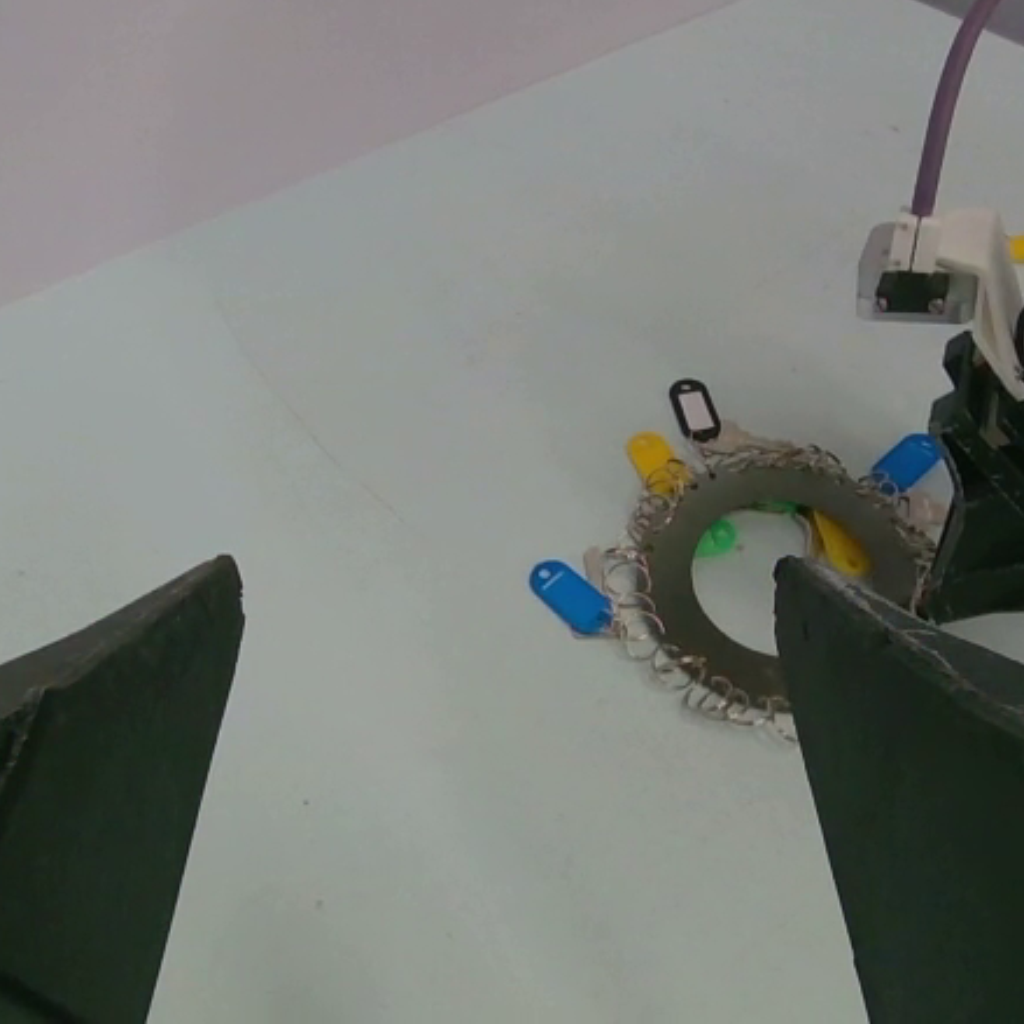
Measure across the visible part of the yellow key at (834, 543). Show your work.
True size ≈ 3.4 cm
Endpoints: (814, 524), (864, 573)
Size in pixels = sqrt((864 - 814)^2 + (573 - 524)^2) = 70 px
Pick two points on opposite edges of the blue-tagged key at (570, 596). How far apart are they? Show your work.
True size ≈ 4.7 cm
Endpoints: (536, 566), (604, 626)
Size in pixels = sqrt((604 - 536)^2 + (626 - 566)^2) = 91 px
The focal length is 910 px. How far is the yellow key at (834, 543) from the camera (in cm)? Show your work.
Distance = focal length * true size / size in pixels = 910 * 3.4 / 70 = 44.2 cm
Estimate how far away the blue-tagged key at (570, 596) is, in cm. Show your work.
Distance = focal length * true size / size in pixels = 910 * 4.7 / 91 = 47.0 cm
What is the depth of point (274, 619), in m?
0.454
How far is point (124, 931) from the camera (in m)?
0.105
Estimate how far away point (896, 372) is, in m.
0.533
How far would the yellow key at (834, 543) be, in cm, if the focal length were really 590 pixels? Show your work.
Distance = focal length * true size / size in pixels = 590 * 3.4 / 70 = 28.7 cm
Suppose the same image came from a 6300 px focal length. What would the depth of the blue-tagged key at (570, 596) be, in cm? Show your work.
Distance = focal length * true size / size in pixels = 6300 * 4.7 / 91 = 325.4 cm
